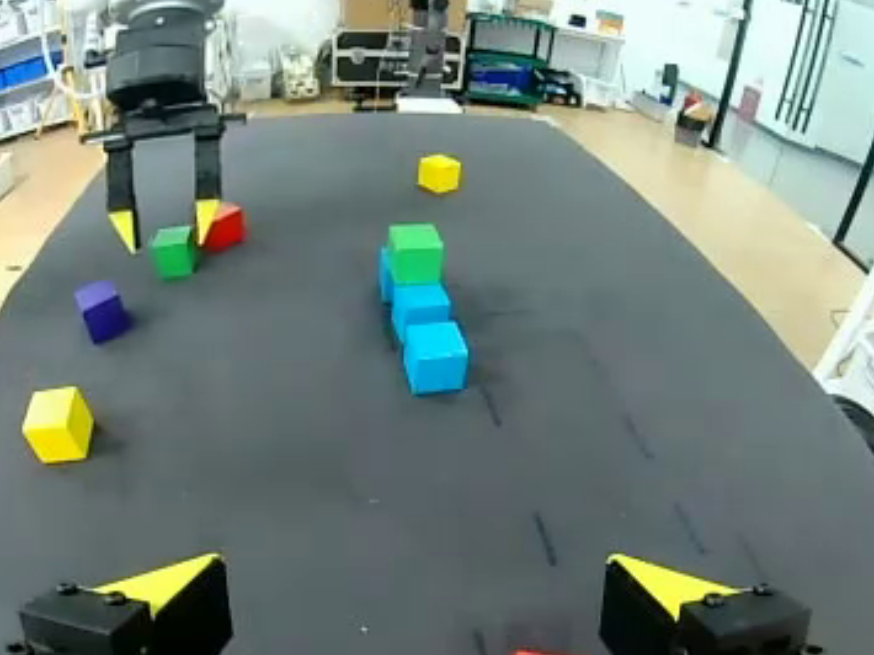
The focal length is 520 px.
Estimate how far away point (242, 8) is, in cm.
302.3
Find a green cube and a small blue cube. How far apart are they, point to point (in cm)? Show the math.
Green cube: pixel (414, 245), depth ~ 31.7 cm
Small blue cube: pixel (432, 350), depth ~ 29.1 cm
Difference in the image plane ~ 6.9 cm
Depth difference = 31.7 - 29.1 = 2.6 cm
Total distance = sqrt(difference in the image plane**2 + depth difference**2) = sqrt(6.9**2 + 2.6**2) = 7.4 cm
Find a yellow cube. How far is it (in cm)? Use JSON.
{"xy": [60, 422], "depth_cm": 22.1}
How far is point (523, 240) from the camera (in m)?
0.46
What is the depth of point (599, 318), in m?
0.38
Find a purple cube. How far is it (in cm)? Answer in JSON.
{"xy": [104, 311], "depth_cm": 30.1}
